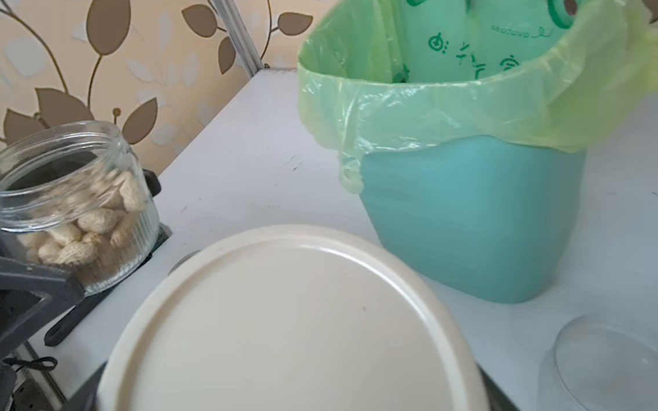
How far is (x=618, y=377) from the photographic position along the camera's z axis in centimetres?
25.0

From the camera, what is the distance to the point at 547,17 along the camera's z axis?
0.360 m

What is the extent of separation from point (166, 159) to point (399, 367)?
870 millimetres

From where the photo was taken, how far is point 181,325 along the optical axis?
3.83 inches

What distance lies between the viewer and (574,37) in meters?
0.217

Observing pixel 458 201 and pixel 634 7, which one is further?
pixel 458 201

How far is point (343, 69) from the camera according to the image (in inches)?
14.68

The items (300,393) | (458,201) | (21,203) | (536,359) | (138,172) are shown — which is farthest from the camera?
(536,359)

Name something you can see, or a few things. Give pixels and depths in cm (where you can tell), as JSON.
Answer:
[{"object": "flat round beige lid", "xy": [289, 374], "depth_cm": 9.0}, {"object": "moldy peanuts", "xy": [87, 223], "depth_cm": 18.7}, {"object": "empty clear jar", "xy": [618, 397]}]

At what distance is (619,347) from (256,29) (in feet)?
2.832

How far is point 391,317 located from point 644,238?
426 mm

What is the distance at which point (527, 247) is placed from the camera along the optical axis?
1.128 feet

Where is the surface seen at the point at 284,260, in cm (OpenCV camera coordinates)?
(-1.2, 1.3, 10.7)

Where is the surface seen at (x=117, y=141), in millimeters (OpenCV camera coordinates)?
(-117, -33, 199)

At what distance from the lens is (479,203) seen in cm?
31.0

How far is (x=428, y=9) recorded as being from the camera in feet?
1.360

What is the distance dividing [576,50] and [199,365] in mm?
234

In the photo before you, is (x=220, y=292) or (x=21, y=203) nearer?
(x=220, y=292)
